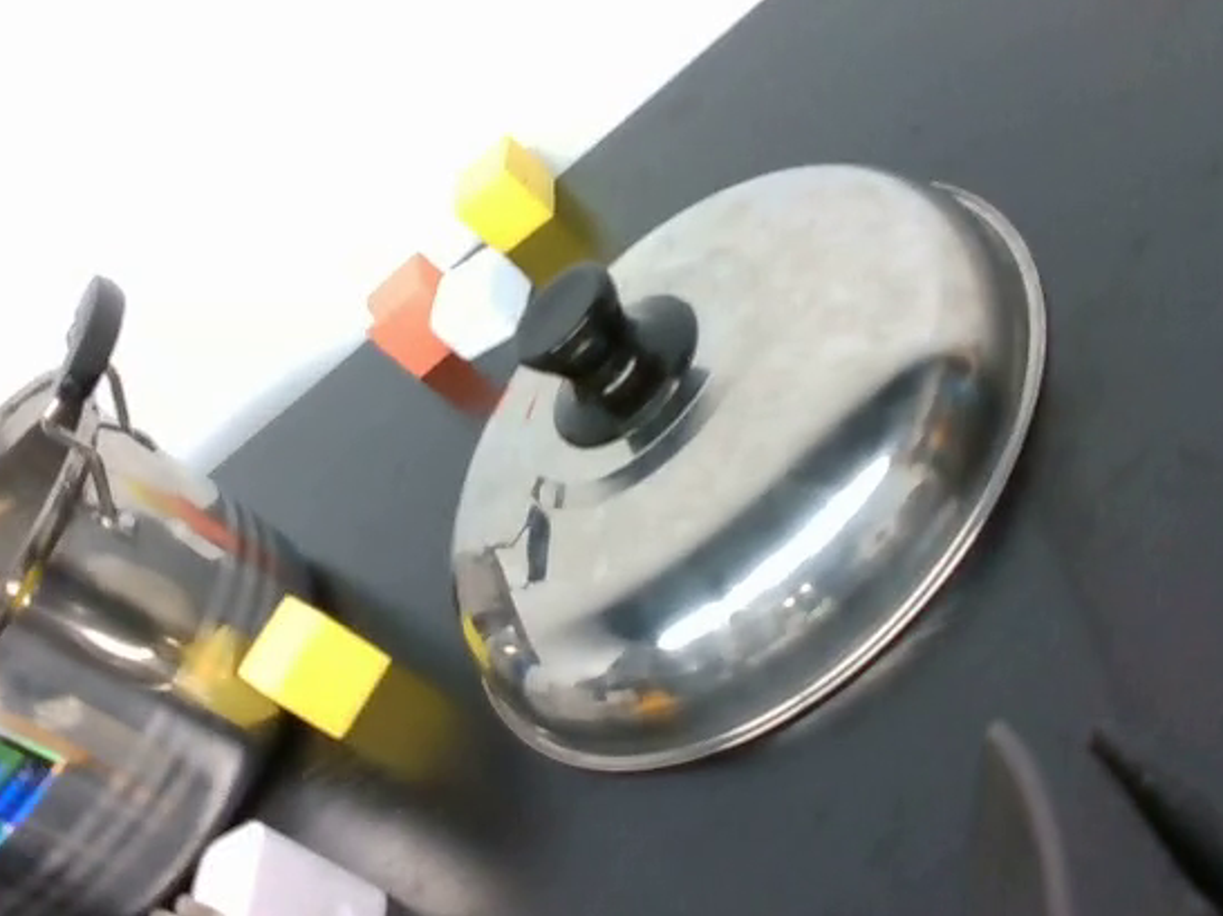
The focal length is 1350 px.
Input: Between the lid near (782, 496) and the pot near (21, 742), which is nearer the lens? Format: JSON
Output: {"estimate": "lid"}
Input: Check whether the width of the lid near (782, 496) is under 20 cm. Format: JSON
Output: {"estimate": true}
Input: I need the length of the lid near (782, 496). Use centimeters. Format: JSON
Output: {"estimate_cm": 21}
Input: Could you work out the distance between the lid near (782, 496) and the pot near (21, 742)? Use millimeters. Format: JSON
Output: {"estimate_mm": 283}
